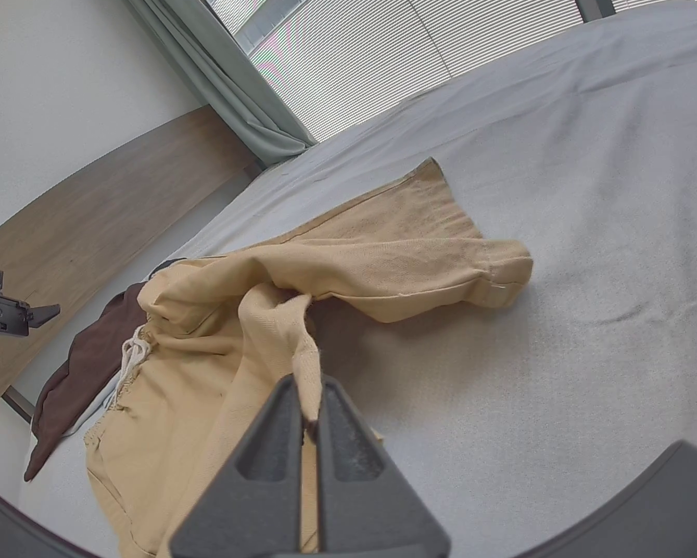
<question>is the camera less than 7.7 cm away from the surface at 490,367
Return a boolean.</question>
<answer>false</answer>
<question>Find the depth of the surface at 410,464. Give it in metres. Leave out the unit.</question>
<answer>0.104</answer>
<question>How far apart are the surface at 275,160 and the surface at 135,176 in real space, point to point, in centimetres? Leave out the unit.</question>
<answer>63.7</answer>
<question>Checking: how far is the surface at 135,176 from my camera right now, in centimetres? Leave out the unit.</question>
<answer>78.6</answer>
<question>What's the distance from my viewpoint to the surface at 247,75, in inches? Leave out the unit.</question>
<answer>35.8</answer>
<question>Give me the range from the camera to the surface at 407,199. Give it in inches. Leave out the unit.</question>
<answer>10.2</answer>
